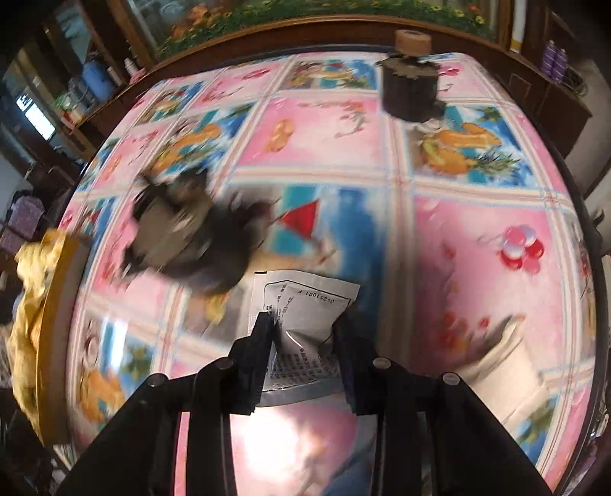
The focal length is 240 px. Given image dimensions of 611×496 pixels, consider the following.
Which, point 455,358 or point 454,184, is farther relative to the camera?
point 454,184

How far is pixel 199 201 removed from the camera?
110mm

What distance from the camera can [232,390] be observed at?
0.07 meters

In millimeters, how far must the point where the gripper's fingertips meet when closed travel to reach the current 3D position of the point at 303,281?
25

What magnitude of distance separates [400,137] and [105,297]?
0.32m

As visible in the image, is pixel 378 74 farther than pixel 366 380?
Yes

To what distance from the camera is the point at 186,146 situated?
0.23m

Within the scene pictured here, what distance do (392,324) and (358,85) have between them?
10.98 inches

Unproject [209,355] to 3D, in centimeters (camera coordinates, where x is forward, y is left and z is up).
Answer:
(13.6, 6.1, -6.3)

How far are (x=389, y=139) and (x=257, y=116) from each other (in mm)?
149

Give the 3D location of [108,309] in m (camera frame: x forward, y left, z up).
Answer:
(0.166, 0.187, -0.049)

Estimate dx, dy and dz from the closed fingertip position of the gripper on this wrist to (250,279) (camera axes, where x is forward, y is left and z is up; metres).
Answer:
(0.022, 0.036, 0.023)

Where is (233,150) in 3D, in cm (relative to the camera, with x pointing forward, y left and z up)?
(21.1, 7.0, 10.9)

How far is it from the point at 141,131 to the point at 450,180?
1.505 ft

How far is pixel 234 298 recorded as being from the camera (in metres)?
0.15

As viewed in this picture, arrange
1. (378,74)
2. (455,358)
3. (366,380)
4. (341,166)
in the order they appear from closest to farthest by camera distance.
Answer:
(366,380)
(455,358)
(341,166)
(378,74)

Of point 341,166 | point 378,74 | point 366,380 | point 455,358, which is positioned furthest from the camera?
point 378,74

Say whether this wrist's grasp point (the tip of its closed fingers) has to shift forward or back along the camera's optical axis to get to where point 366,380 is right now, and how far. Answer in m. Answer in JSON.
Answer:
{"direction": "back", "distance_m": 0.059}

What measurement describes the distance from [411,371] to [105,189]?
423 millimetres

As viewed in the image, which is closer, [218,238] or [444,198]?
[218,238]

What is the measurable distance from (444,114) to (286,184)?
0.20 metres

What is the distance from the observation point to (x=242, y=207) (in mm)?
177

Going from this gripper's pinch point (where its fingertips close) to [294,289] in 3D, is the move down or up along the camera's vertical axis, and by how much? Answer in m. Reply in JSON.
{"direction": "up", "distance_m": 0.020}

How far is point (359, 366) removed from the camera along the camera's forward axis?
77mm

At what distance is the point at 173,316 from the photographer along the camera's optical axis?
0.15 m

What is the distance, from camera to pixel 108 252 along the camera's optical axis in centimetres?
19.5

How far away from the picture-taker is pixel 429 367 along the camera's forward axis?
4.38 inches
